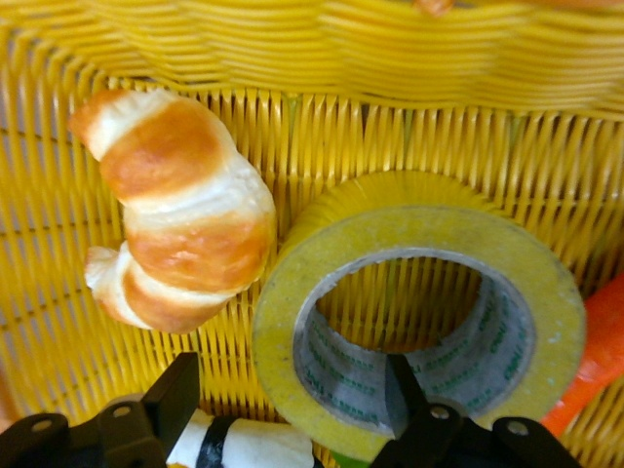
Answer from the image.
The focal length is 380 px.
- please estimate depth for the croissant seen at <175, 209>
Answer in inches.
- Roughly 5 inches.
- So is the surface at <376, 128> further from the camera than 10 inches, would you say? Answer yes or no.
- no
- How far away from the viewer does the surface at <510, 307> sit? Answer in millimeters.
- 135 millimeters.
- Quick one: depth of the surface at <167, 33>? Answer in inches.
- Around 5 inches.
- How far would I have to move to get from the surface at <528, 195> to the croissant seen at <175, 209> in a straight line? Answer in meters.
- Around 0.14 meters, point to point.
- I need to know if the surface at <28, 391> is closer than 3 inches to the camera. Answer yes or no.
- no
